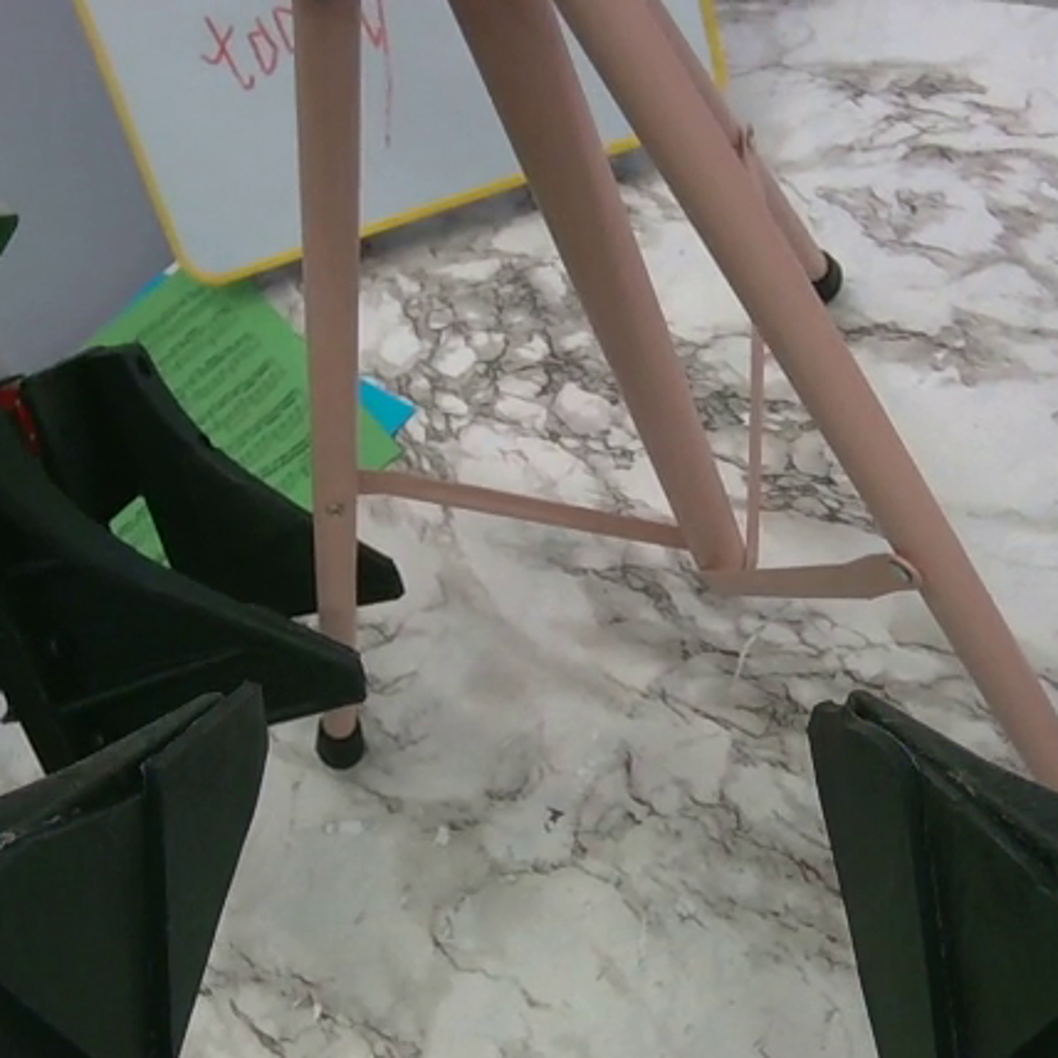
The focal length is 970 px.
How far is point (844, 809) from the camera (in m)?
0.134
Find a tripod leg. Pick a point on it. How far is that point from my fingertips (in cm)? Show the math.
Where the fingertips would meet: at (540, 718), depth ≈ 14.9 cm
Tripod leg: at (629, 50), depth ≈ 16.0 cm
Forward = object depth − fingertip depth = 16.0 − 14.9 = 1.1 cm
Right of the fingertips ≈ 1.4 cm
Down from the fingertips ≈ -10.9 cm
Distance = √(forward² + right² + down²) = √(1.1² + 1.4² + (-10.9)²) = 11.0 cm
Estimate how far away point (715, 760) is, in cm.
35.5
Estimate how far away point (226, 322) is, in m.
0.614
